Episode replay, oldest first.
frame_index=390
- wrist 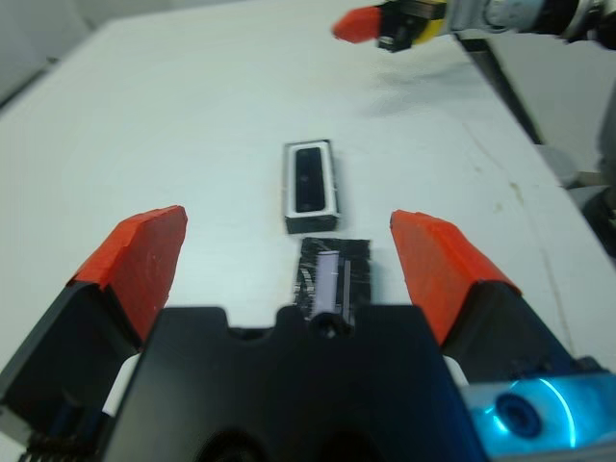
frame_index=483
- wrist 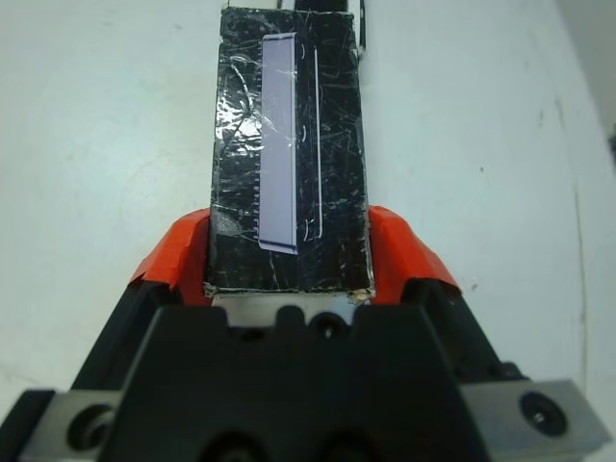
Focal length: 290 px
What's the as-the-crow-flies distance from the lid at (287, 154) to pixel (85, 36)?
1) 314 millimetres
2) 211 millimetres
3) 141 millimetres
3)

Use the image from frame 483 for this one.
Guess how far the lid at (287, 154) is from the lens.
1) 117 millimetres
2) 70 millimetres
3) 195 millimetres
1)

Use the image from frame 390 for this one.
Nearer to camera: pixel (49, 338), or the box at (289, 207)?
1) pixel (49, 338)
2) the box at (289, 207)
1)

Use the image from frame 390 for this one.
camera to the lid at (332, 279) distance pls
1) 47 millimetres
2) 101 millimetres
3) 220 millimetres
3)

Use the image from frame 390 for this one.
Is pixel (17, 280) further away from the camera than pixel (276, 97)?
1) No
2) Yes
1)

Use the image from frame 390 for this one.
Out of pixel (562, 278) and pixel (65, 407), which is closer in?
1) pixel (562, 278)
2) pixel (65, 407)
2)

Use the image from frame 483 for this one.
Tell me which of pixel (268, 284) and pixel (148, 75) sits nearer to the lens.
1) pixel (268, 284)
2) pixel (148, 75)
1)

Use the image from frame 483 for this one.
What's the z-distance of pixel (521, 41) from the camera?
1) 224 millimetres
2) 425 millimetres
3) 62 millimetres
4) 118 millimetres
1)

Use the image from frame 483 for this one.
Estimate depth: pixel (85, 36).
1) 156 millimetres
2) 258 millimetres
1)

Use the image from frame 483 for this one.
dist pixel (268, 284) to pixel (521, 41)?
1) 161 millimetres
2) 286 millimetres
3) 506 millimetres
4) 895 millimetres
2)

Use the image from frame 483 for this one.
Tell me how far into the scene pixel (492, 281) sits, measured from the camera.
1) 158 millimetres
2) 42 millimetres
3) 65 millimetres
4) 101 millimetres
1)

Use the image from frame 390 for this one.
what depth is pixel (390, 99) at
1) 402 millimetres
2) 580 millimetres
1)

